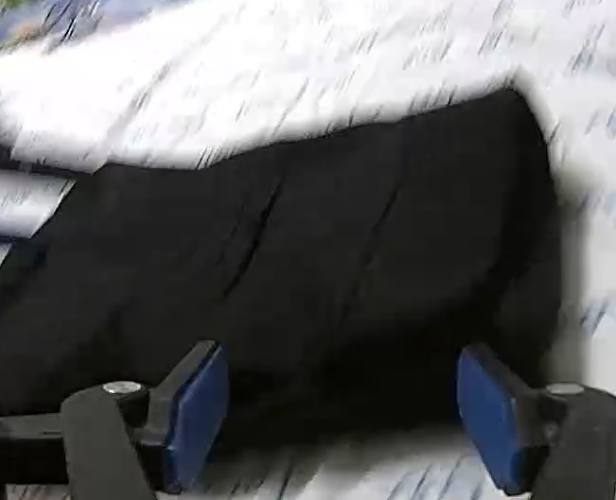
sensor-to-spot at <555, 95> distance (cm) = 34.2
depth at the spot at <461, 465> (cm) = 18.9
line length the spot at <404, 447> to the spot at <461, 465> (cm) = 2.0
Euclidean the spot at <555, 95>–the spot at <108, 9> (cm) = 122.8
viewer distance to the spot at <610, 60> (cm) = 35.0
